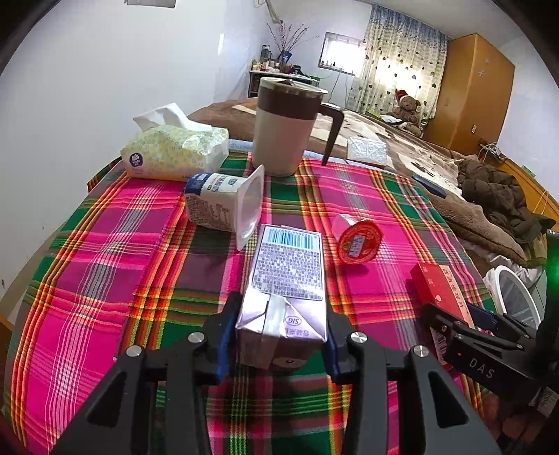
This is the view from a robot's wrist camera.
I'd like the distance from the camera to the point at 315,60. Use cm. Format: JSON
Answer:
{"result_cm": 184.3}
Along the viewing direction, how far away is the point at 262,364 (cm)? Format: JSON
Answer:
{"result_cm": 10.6}
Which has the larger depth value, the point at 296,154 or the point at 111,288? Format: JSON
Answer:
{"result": "point at 296,154"}
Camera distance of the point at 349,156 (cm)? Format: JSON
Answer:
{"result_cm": 41.7}
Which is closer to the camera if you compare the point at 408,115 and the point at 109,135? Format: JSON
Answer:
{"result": "point at 109,135"}
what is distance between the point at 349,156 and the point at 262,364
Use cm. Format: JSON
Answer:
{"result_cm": 43.1}
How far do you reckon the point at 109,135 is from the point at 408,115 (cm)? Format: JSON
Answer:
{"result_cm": 272.8}
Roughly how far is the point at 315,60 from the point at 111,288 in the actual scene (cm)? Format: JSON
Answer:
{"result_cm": 283.7}
